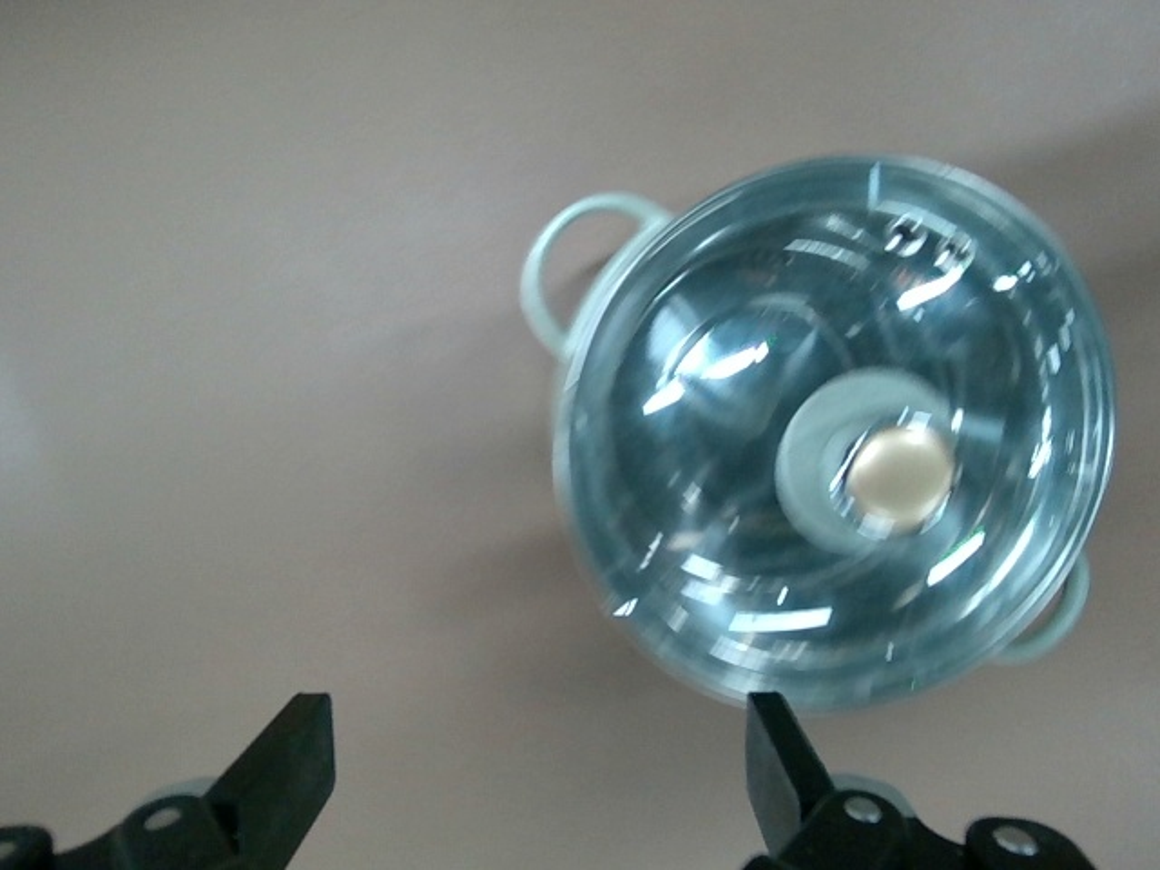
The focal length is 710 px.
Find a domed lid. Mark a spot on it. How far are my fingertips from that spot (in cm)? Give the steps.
Where the fingertips would meet: at (541, 708), depth ≈ 16.4 cm
Domed lid: at (836, 421), depth ≈ 25.8 cm
Forward = object depth − fingertip depth = 25.8 − 16.4 = 9.4 cm
Right of the fingertips ≈ 10.3 cm
Down from the fingertips ≈ -7.0 cm
Total distance = √(forward² + right² + down²) = √(9.4² + 10.3² + (-7.0)²) = 15.6 cm
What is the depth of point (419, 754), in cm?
46.2
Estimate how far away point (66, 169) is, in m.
0.391
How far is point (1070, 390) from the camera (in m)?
0.303
